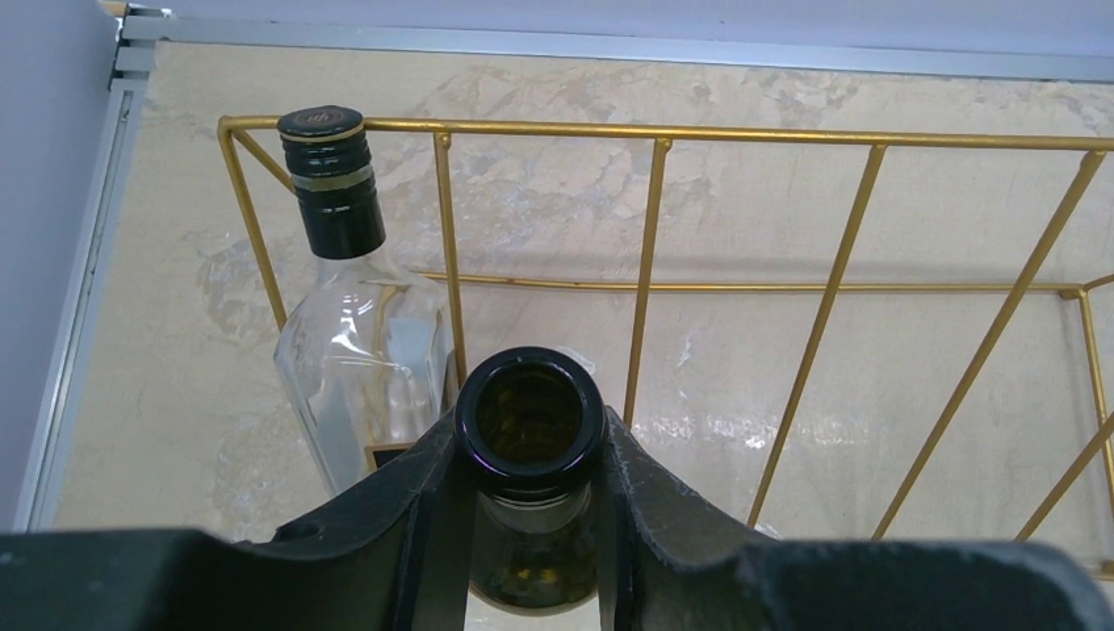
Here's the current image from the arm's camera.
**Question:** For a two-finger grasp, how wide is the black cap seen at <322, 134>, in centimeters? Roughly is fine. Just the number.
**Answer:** 3

